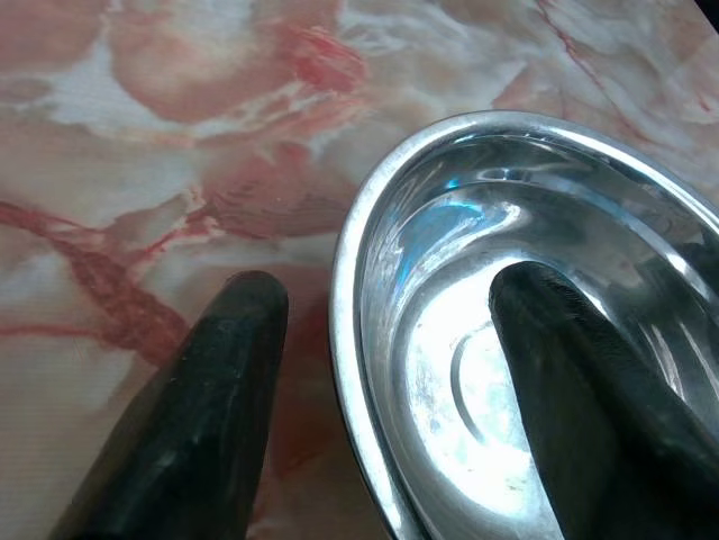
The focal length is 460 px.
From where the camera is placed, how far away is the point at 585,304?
81 mm

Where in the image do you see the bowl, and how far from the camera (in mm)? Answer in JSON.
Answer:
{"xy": [438, 349], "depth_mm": 143}

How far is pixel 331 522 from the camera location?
0.114m

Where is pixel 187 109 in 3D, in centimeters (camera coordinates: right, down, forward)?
(-6.6, -5.9, 16.7)

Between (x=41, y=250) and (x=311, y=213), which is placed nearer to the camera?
(x=41, y=250)

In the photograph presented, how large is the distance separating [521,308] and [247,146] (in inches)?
4.70

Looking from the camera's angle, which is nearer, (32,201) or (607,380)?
(607,380)

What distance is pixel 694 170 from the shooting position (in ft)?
0.847

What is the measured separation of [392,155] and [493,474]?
96 millimetres

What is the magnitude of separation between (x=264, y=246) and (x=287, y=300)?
52 millimetres

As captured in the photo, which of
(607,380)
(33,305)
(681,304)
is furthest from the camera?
(681,304)

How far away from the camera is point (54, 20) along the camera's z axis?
169mm

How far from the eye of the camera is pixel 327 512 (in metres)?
0.115

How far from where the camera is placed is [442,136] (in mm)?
125

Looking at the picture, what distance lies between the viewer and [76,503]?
0.176 ft

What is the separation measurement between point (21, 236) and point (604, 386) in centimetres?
14.7

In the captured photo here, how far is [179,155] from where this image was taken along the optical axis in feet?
0.511

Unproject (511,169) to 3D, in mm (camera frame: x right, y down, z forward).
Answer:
(49, -33, 151)
